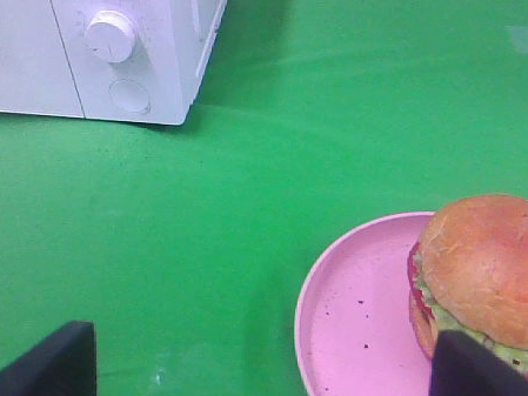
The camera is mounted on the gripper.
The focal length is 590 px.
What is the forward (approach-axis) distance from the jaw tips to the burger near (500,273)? 20.5 cm
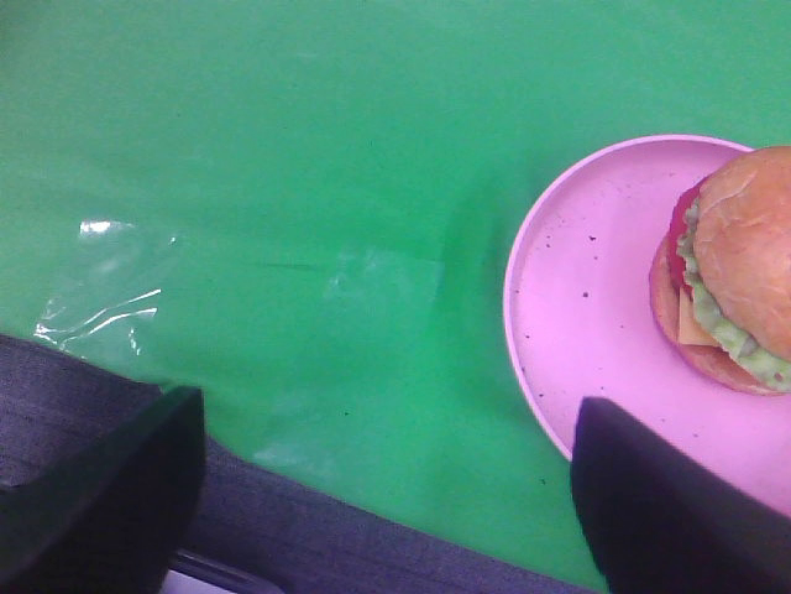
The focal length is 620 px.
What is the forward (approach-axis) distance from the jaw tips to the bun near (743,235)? 16.6 cm
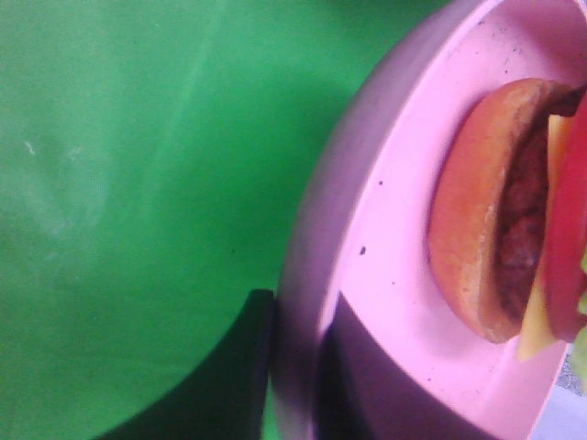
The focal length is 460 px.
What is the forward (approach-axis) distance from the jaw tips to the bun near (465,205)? 4.1 cm
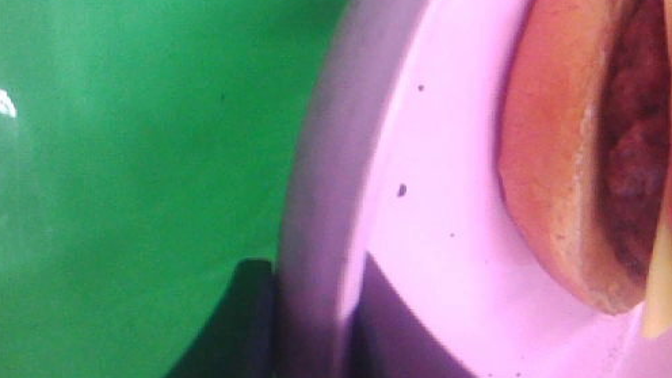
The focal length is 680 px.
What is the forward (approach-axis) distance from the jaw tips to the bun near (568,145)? 3.8 cm
